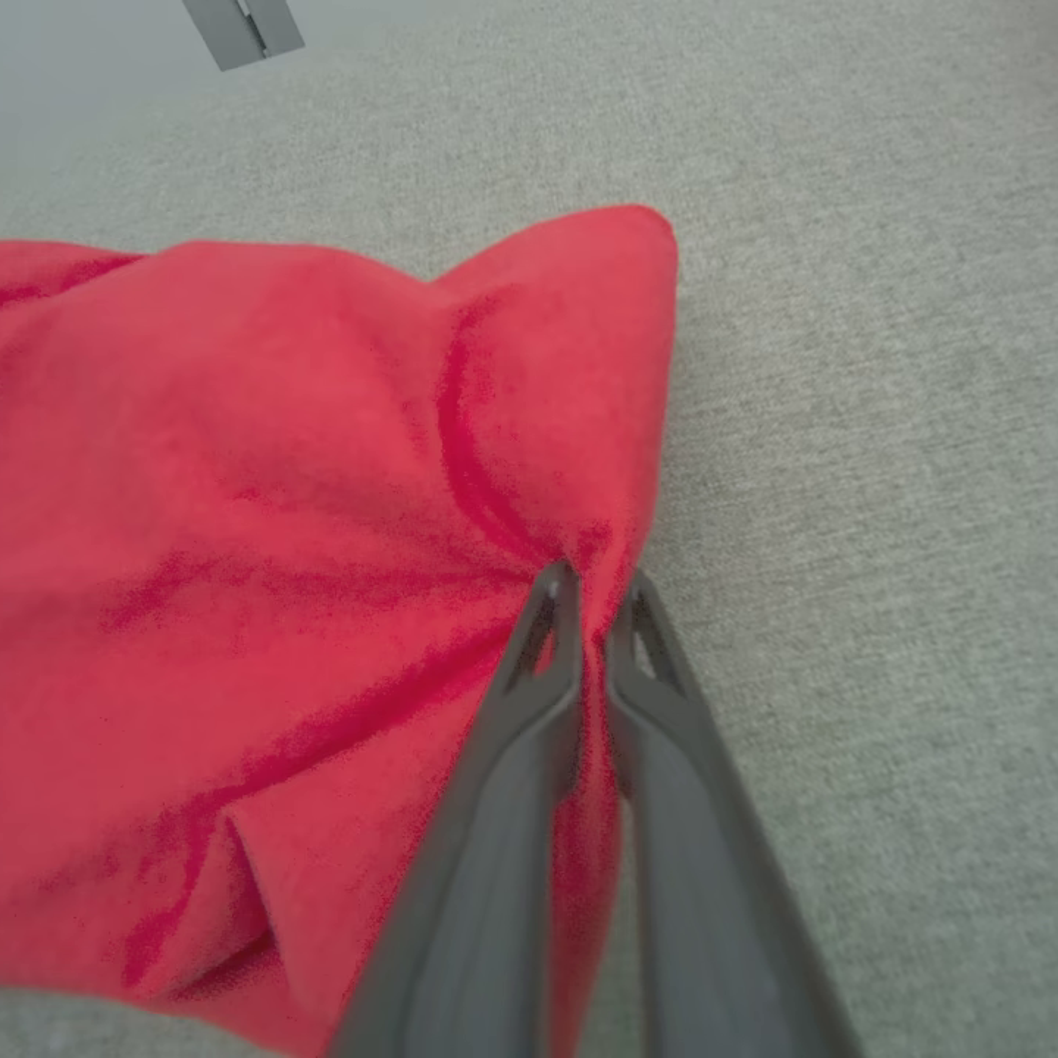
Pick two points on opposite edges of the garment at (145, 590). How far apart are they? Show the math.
Physical size ~ 13.3 cm
Edges: (119, 1000), (167, 251)
Size in the image = sqrt((167 - 119)**2 + (1000 - 251)**2) = 751 px
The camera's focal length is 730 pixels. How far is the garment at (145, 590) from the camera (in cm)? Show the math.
Distance from the camera = focal length * physical size / size in the image = 730 * 13.3 / 751 = 12.9 cm
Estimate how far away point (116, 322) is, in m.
0.14
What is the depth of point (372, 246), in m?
0.20
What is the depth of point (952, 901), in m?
0.10
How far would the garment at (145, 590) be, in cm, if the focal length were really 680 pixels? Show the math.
Distance from the camera = focal length * physical size / size in the image = 680 * 13.3 / 751 = 12.0 cm
